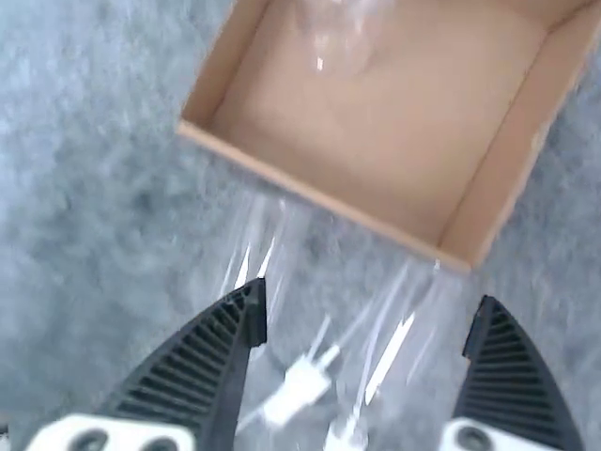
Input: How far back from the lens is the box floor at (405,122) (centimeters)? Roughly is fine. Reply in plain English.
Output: From where the picture was taken, the box floor at (405,122) is about 25 cm away.
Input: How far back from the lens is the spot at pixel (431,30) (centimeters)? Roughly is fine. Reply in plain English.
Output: From where the picture was taken, the spot at pixel (431,30) is about 25 cm away.
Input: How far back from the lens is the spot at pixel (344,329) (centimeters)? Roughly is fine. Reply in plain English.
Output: From where the picture was taken, the spot at pixel (344,329) is about 25 cm away.
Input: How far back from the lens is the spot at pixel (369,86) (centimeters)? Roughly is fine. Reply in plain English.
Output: From where the picture was taken, the spot at pixel (369,86) is about 25 cm away.
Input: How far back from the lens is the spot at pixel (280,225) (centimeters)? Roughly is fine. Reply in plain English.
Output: From where the picture was taken, the spot at pixel (280,225) is about 25 cm away.
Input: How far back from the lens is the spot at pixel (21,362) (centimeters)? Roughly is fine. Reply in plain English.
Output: From where the picture was taken, the spot at pixel (21,362) is about 25 cm away.
